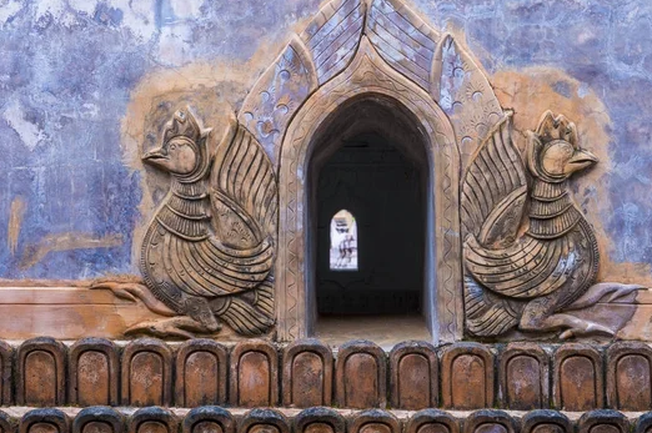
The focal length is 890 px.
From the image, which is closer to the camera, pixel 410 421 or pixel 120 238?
pixel 410 421

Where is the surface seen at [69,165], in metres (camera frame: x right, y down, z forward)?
(-1.74, -0.35, 6.08)

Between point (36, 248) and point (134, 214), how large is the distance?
709 mm

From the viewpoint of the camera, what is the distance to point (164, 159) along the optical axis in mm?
5984

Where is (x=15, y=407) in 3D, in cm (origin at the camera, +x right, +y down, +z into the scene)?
(-181, 111, 523)

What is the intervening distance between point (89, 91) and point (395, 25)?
2.13 meters

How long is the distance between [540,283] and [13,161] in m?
3.66

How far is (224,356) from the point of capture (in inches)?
206

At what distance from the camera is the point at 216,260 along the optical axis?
19.6ft

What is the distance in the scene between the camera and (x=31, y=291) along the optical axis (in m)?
6.04

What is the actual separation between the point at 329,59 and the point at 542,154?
1.56m

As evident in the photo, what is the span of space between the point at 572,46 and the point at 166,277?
3133 millimetres

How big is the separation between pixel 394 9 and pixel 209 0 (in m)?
1.26

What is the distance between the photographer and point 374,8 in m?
6.04

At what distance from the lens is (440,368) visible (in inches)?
203

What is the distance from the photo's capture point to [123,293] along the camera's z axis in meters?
5.99

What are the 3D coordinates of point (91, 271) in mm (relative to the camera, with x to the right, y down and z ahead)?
(-1582, 371, 6051)

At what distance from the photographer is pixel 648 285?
589 cm

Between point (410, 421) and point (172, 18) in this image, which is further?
point (172, 18)

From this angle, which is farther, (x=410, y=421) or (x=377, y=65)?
(x=377, y=65)

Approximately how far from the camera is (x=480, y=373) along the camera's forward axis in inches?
202
